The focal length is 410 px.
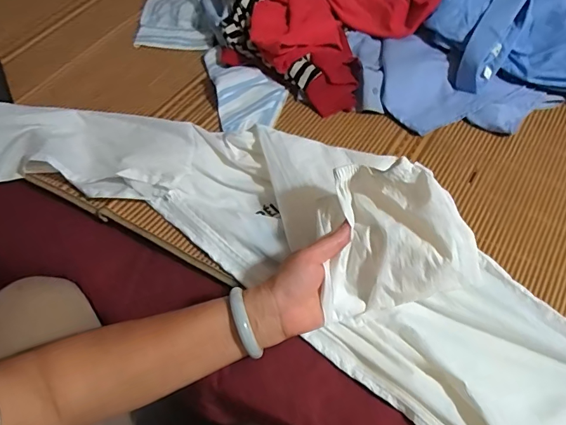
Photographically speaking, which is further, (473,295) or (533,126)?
(533,126)

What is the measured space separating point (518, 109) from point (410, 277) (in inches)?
15.97

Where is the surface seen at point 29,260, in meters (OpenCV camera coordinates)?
(-0.384, 0.079, 0.659)

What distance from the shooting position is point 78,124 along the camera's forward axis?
61.7 centimetres

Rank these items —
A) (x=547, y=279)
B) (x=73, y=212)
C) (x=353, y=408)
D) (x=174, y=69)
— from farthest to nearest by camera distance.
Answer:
(x=174, y=69), (x=73, y=212), (x=547, y=279), (x=353, y=408)

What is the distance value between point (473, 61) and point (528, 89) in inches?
4.64

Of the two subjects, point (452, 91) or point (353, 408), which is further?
point (452, 91)

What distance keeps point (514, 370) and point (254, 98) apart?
51.4 centimetres

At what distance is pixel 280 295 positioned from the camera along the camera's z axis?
0.397 meters

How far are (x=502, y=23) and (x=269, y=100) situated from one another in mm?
366

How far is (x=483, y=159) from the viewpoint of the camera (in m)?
0.588

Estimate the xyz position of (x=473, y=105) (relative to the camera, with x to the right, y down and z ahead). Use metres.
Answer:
(0.296, -0.163, 0.637)

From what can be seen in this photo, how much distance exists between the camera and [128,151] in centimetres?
58.2

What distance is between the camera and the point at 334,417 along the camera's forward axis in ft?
1.294

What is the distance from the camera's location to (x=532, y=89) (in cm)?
65.9

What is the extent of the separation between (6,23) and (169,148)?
0.430m

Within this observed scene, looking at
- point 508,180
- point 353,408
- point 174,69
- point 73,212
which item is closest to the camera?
point 353,408

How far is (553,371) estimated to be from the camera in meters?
0.369

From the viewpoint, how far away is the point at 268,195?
1.803 feet

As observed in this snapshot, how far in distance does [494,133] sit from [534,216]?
0.147 meters

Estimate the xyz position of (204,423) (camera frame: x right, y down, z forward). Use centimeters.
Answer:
(-14.7, 40.2, 75.3)

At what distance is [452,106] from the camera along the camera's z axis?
648mm

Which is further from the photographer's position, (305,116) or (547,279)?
(305,116)
